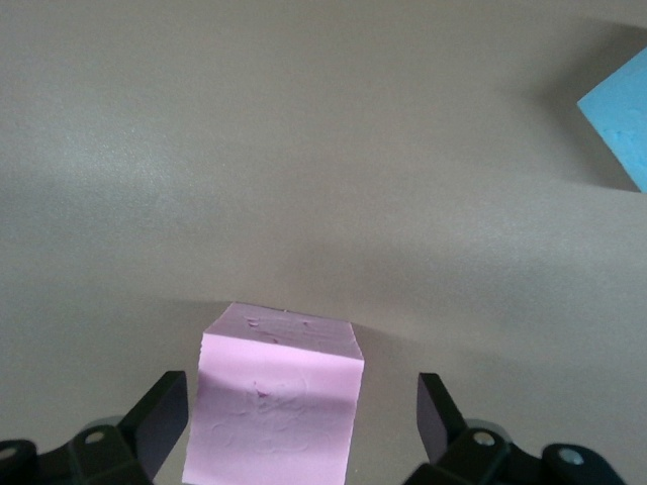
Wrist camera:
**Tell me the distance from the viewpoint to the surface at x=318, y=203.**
20.4 centimetres

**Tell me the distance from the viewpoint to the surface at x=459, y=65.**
20.2 centimetres

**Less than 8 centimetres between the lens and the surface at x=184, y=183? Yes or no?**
no

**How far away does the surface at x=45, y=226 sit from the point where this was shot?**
20.1 centimetres

